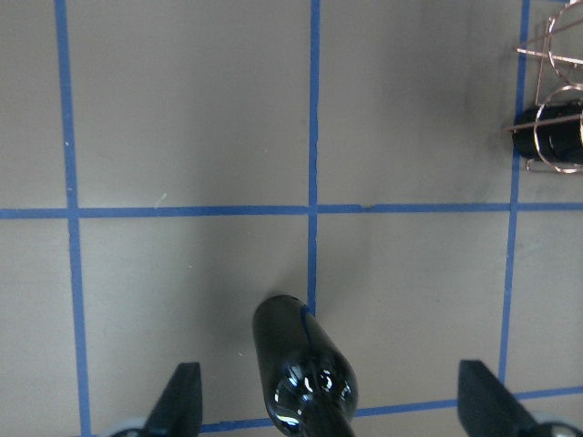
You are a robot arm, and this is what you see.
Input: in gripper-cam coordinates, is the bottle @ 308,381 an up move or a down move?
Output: Down, toward the bottle @ 308,381.
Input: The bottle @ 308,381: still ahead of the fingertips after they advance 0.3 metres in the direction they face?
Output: nope
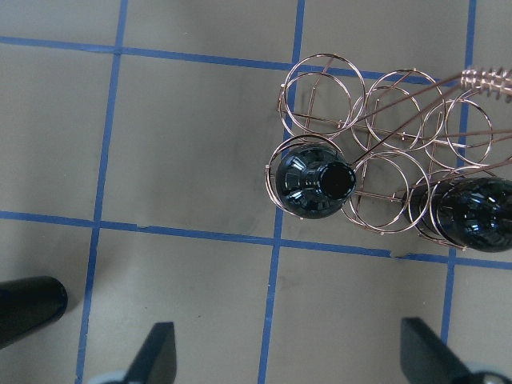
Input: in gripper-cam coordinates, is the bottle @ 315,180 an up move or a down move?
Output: Up, toward the bottle @ 315,180.
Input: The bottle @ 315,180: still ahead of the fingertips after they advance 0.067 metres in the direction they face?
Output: yep
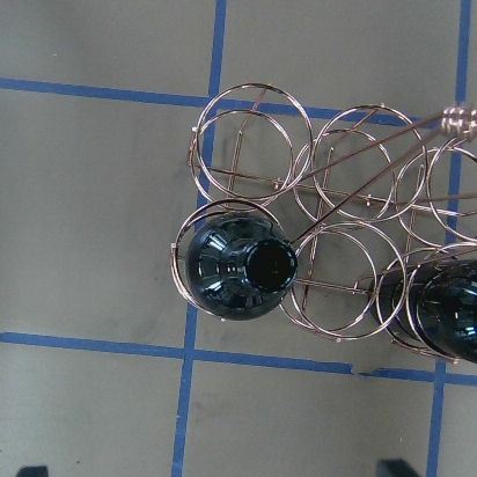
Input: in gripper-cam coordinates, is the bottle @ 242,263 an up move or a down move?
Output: Up, toward the bottle @ 242,263.
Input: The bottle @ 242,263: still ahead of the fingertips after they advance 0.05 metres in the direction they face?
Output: yep
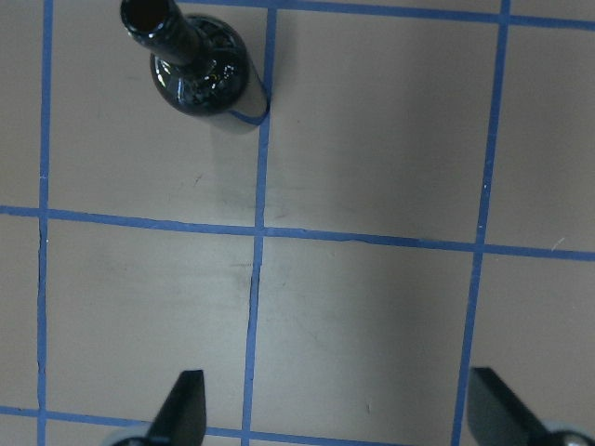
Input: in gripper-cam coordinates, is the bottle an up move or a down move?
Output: Up, toward the bottle.
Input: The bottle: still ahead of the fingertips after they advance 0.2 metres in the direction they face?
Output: nope
